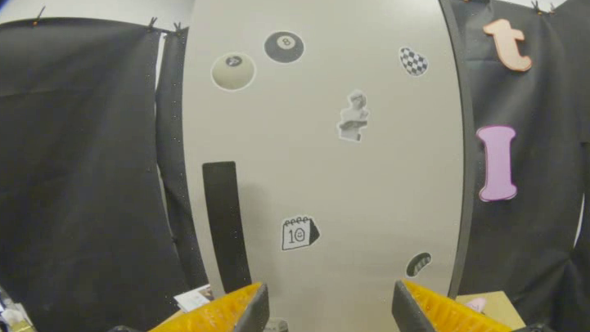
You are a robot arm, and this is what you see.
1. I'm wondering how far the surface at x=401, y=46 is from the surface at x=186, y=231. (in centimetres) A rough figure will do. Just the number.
113
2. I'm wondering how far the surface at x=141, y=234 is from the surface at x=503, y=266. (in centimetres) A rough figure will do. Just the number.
151
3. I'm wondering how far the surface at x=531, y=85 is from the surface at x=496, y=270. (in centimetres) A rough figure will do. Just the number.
86
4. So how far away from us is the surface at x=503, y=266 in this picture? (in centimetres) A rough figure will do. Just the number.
71
